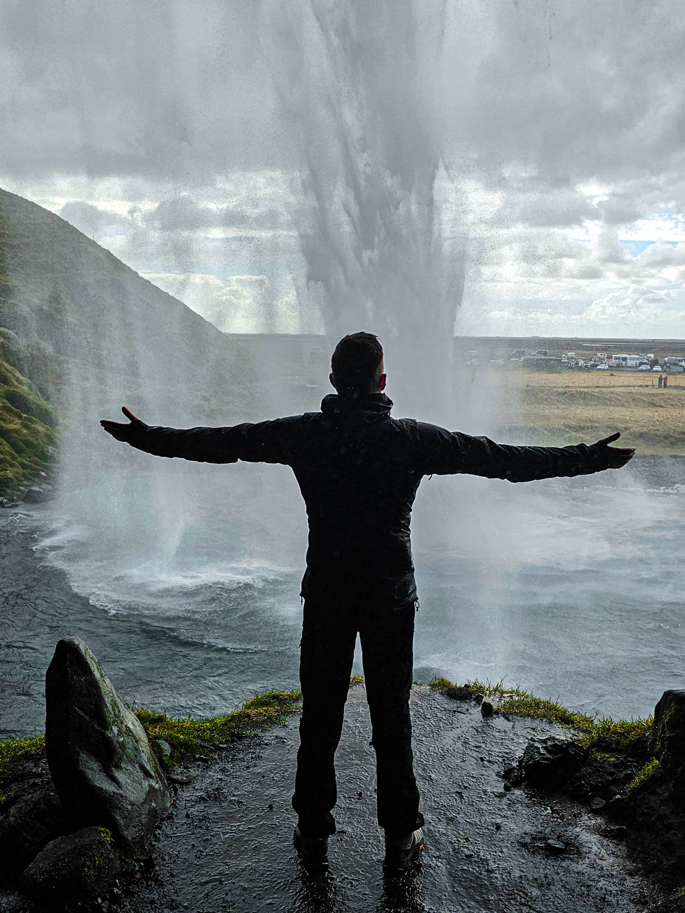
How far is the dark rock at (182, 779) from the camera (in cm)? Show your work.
Edge pixels: (166, 777), (198, 775)
Real size ≈ 26.3 cm
Size in the image = sqrt((198 - 166)^2 + (777 - 775)^2) = 32 px
Focal length ≈ 710 px
Distance from the camera = focal length * real size / size in the image = 710 * 26.3 / 32 = 583.5 cm
